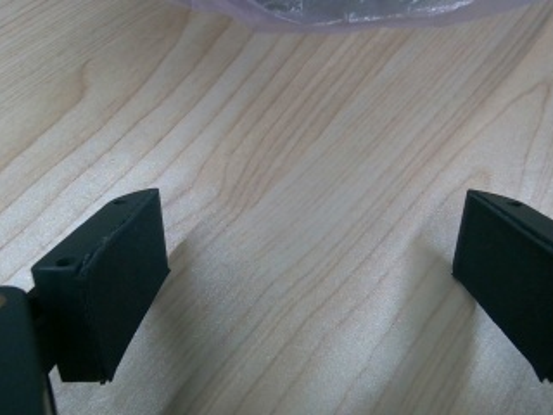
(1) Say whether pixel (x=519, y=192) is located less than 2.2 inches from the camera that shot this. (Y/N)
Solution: N
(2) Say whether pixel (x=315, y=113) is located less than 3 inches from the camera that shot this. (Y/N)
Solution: N
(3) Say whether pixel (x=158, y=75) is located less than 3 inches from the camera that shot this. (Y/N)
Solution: N
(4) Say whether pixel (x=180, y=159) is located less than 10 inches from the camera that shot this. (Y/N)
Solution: Y
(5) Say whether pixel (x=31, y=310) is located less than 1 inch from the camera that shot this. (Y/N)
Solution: N
